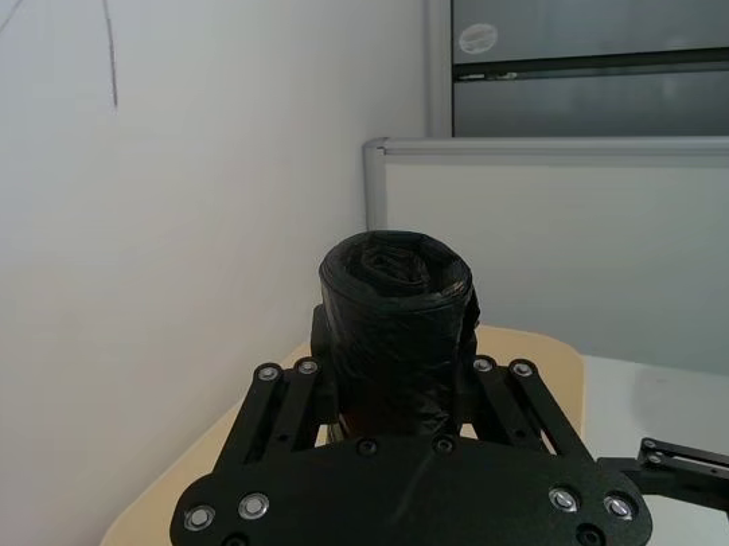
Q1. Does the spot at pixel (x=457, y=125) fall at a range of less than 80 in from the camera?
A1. yes

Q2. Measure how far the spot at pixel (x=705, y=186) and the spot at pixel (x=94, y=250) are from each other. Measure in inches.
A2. 25.1 in

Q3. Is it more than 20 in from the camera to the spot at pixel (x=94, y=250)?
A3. no

